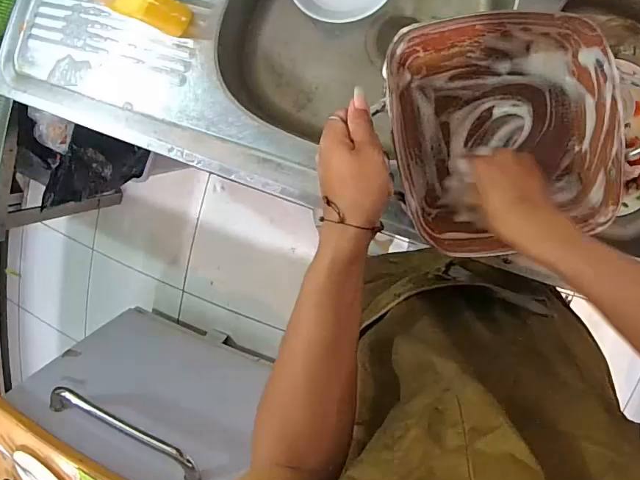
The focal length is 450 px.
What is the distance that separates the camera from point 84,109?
55.7cm

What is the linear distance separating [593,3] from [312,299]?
1.802 feet

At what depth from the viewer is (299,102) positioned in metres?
0.641

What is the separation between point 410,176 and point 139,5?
36.0 centimetres

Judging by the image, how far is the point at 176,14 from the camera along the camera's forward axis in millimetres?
481

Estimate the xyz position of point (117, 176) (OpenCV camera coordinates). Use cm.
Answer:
(-42.3, -12.1, 85.8)

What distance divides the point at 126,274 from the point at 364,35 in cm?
123.7

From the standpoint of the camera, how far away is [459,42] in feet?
1.493

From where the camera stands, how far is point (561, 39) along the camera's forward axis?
424mm

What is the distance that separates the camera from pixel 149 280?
149.1 centimetres

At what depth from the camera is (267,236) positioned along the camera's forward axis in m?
1.354

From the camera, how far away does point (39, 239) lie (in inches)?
61.06

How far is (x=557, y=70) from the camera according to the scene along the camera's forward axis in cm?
44.8

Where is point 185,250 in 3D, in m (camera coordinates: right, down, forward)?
(-0.441, 0.037, 1.429)

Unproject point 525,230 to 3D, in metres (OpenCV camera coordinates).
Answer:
(0.184, -0.008, 0.377)
